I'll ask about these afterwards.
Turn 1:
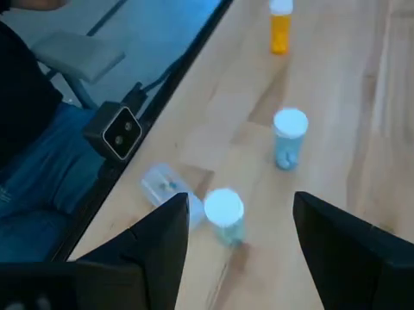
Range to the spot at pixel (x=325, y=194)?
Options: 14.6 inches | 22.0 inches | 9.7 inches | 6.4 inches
9.7 inches
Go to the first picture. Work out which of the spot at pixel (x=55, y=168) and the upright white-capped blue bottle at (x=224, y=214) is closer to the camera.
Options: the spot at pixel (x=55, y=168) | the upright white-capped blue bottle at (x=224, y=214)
the upright white-capped blue bottle at (x=224, y=214)
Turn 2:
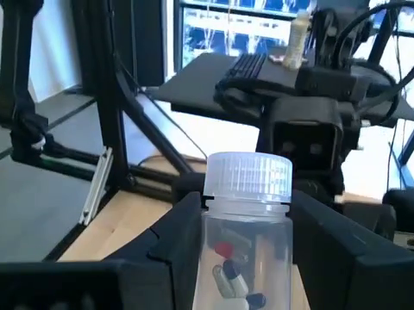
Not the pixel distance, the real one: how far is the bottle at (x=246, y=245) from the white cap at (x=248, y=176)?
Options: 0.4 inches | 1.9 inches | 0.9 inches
0.9 inches
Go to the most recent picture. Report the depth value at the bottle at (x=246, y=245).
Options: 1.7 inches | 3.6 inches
3.6 inches
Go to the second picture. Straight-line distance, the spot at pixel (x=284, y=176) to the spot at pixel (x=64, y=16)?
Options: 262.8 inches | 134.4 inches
134.4 inches
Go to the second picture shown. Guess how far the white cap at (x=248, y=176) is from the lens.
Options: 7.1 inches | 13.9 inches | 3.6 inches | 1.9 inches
3.6 inches
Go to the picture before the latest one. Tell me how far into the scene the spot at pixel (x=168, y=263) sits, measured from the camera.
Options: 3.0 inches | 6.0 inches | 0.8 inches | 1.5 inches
3.0 inches
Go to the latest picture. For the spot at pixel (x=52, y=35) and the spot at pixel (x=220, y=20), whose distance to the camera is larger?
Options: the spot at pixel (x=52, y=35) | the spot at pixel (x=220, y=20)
the spot at pixel (x=220, y=20)
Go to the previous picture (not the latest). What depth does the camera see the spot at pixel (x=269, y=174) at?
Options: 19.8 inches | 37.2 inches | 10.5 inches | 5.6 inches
10.5 inches
